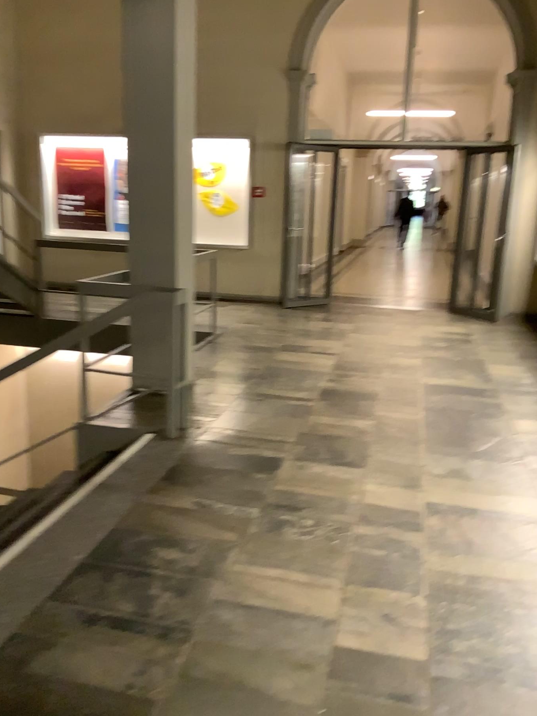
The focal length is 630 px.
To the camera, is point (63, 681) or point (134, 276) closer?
point (63, 681)

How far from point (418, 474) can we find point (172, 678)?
190 cm

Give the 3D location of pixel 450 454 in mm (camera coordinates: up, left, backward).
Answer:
(-571, -1080, -3728)

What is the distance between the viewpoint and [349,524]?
9.45 feet

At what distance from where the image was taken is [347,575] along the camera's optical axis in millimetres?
2499

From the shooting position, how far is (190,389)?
15.4 feet

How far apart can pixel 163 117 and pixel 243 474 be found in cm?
251

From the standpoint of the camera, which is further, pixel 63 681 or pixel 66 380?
pixel 66 380

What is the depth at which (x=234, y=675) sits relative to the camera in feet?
6.42

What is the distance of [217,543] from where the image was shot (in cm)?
270

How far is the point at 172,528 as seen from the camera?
111 inches

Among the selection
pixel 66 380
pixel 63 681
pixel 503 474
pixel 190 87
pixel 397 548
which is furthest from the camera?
pixel 190 87

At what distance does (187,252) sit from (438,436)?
2175 millimetres

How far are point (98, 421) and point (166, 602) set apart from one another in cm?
192

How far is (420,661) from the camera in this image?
6.72ft

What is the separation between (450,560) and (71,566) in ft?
5.04

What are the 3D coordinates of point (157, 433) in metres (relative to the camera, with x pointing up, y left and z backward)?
(-0.45, 0.67, -3.80)

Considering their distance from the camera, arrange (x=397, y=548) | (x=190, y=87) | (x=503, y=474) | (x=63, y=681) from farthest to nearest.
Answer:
(x=190, y=87) > (x=503, y=474) > (x=397, y=548) > (x=63, y=681)

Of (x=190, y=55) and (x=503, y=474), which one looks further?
(x=190, y=55)

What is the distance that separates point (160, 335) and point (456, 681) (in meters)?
2.55

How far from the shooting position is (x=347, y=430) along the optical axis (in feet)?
13.3

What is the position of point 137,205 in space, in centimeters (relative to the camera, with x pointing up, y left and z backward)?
(106, 91, -436)

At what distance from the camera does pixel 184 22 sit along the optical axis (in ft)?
13.5
